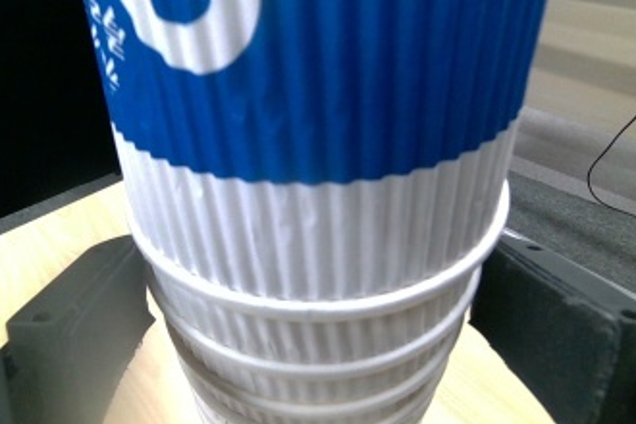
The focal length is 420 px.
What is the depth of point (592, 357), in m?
0.065
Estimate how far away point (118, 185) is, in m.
0.557
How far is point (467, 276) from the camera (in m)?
0.063
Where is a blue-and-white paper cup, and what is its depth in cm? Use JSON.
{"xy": [313, 114], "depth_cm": 4.3}
